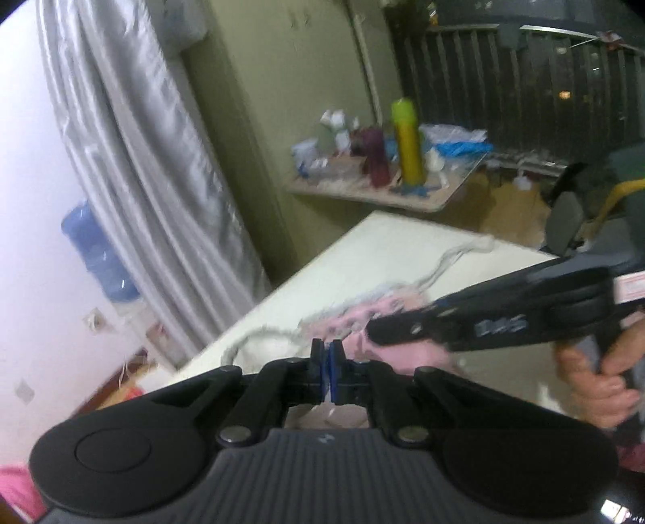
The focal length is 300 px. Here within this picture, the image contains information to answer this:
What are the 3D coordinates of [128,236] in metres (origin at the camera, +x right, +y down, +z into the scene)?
(-0.570, -0.119, 0.737)

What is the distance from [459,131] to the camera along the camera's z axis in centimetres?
103.0

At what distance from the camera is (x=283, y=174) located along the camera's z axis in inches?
40.45

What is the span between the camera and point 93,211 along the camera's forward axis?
0.690 m

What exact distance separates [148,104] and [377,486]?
72.9 cm

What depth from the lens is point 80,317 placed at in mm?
922

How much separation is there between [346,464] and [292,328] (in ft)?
0.977

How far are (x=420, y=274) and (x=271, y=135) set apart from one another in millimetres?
814

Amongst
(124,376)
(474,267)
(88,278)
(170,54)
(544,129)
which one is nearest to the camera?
(474,267)

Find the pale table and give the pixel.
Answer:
(387, 250)

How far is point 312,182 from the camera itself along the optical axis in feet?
3.048

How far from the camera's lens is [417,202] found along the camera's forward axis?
0.699 metres

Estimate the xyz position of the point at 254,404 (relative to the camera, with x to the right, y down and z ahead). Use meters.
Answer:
(-0.019, 0.034, 0.074)

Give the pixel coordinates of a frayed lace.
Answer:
(456, 258)

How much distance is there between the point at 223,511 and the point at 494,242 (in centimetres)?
42.6

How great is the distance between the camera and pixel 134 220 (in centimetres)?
71.5

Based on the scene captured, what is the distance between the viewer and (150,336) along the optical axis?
0.956 meters

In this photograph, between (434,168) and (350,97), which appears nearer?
(434,168)

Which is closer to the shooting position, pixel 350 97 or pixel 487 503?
pixel 487 503
